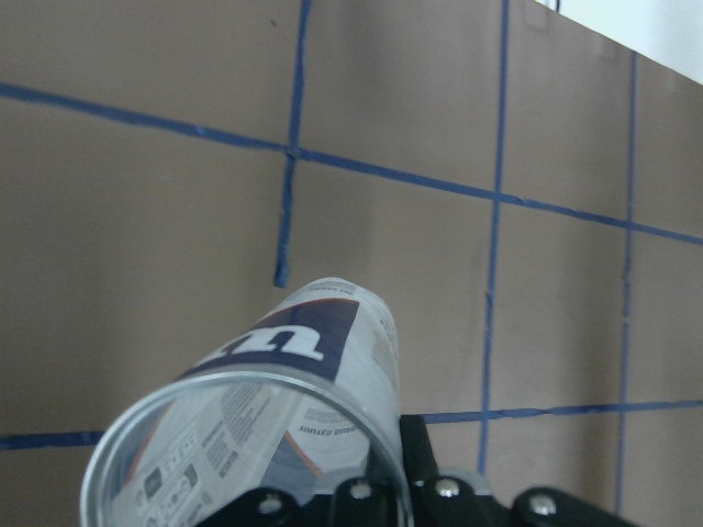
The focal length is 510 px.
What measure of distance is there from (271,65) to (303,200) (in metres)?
0.118

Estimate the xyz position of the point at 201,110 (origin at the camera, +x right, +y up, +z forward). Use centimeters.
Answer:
(-12.5, 12.3, 40.9)

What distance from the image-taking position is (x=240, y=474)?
0.601 ft

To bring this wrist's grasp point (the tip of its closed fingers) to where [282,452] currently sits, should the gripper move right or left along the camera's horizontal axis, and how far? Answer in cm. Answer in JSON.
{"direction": "left", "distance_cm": 4.1}

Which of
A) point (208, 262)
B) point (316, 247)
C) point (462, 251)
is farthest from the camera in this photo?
point (462, 251)

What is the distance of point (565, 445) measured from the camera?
612 mm

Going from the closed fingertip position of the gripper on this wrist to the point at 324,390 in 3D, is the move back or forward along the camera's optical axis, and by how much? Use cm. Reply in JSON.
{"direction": "back", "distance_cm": 3.4}

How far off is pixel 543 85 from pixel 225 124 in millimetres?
385

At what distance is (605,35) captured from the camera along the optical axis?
666mm

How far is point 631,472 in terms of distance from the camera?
0.675 m

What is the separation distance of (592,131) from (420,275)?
1.051ft

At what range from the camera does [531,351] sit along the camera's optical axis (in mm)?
585

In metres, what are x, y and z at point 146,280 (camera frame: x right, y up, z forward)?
(-0.161, -0.014, 0.390)

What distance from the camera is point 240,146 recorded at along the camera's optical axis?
0.424m

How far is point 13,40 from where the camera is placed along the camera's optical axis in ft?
1.140

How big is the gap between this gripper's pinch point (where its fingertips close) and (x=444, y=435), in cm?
39.2

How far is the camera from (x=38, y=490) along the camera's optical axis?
0.356 meters

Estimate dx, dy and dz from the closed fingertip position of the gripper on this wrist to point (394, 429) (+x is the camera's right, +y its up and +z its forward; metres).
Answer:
(-0.001, 0.012, -0.018)

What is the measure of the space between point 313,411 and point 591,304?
0.521 m

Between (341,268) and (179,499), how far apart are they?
1.041ft

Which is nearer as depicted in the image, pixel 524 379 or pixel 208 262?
pixel 208 262

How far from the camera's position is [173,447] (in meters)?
0.168

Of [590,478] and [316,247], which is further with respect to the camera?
[590,478]

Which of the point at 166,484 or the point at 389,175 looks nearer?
the point at 166,484

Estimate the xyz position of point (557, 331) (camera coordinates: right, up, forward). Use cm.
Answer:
(24.0, -8.2, 60.7)

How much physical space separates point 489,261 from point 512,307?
0.204 ft

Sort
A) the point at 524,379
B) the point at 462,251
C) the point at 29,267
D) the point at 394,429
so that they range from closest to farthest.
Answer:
1. the point at 394,429
2. the point at 29,267
3. the point at 462,251
4. the point at 524,379
